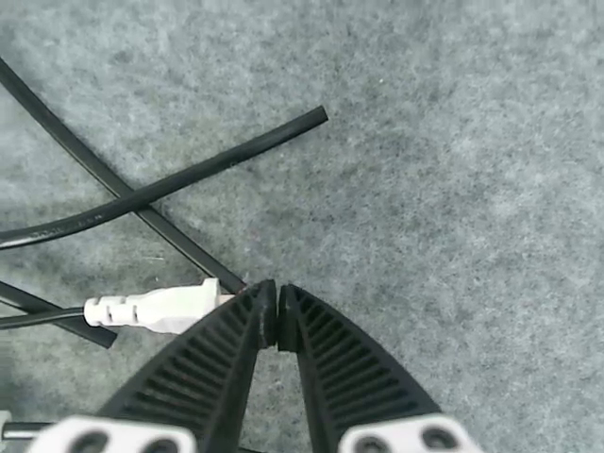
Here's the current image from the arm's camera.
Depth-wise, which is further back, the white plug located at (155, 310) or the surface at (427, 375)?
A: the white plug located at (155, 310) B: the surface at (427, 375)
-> B: the surface at (427, 375)
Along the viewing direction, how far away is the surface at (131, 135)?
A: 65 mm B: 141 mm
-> B: 141 mm
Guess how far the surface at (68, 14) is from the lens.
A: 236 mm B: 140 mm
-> B: 140 mm
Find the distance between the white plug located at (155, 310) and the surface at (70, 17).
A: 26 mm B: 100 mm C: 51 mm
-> B: 100 mm
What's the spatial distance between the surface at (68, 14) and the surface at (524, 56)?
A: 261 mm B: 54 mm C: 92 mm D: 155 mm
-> D: 155 mm
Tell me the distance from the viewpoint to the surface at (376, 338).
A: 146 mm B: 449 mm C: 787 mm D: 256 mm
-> A: 146 mm
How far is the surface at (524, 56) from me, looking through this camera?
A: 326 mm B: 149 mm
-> B: 149 mm
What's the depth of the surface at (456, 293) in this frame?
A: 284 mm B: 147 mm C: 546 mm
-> B: 147 mm
